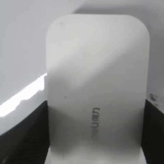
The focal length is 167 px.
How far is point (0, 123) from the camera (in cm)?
16.2
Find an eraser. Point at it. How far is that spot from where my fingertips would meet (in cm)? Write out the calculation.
Where the fingertips would meet: pixel (94, 110), depth ≈ 12.1 cm
Eraser: pixel (97, 88), depth ≈ 10.2 cm
Ahead = object depth − fingertip depth = 10.2 − 12.1 = -1.9 cm
Right of the fingertips ≈ 0.2 cm
Down from the fingertips ≈ -1.8 cm
Distance = √(ahead² + right² + down²) = √((-1.9)² + 0.2² + (-1.8)²) = 2.6 cm
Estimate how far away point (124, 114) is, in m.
0.10
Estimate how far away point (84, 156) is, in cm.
10.8
